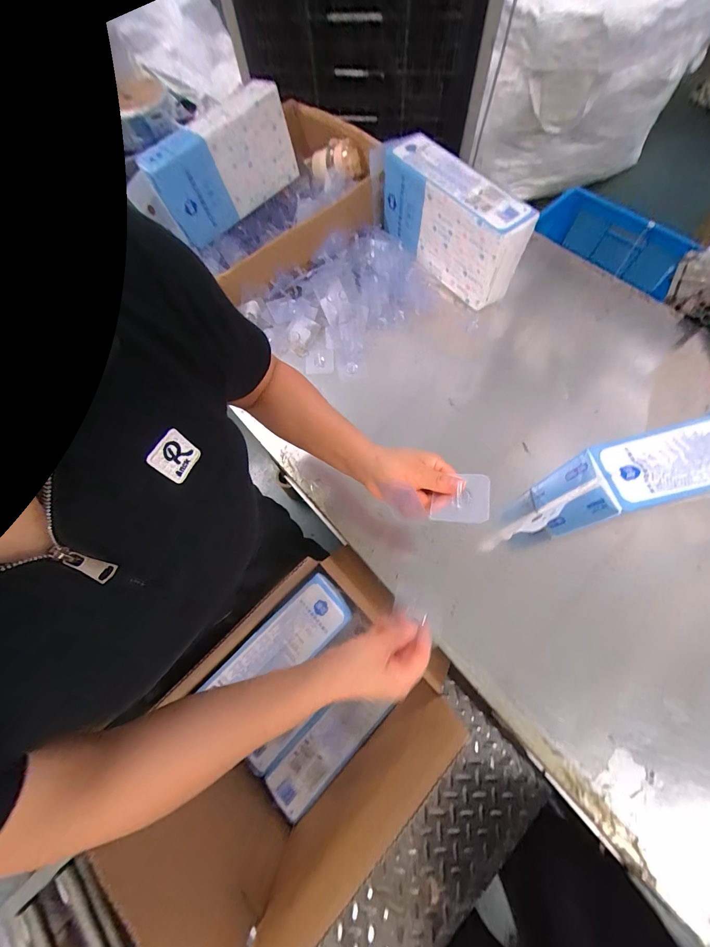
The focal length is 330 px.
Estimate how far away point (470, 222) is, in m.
0.612
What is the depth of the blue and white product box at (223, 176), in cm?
72.2
